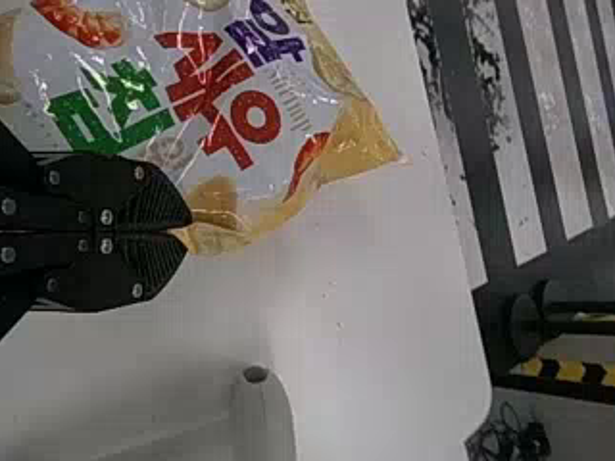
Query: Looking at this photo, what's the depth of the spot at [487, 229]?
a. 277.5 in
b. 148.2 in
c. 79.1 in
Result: c
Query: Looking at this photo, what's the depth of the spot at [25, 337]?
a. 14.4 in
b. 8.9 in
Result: b
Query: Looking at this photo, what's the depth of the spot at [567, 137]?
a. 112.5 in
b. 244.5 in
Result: a
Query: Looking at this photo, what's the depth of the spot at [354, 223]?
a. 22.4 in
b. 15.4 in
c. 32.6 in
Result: b
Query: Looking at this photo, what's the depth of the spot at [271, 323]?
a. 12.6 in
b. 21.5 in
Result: a
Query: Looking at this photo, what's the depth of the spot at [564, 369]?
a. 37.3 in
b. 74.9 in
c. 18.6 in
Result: b
